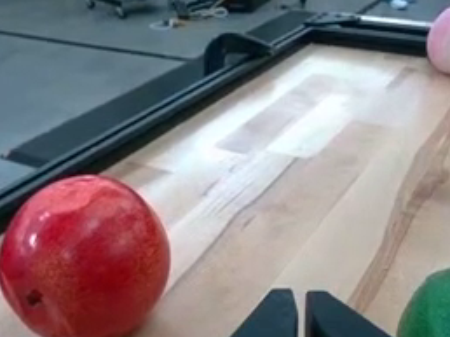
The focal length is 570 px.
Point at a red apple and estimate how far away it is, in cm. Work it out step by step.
Location: (84, 259)
Edge pixels: (40, 334), (128, 188)
Size in the image = √((128 - 40)² + (334 - 188)²) = 170 px
Physical size ≈ 8.1 cm
Depth = focal length × physical size / size in the image = 570 × 8.1 / 170 = 27.2 cm
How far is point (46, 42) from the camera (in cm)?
405.8
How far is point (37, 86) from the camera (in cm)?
330.6
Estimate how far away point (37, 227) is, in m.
0.255
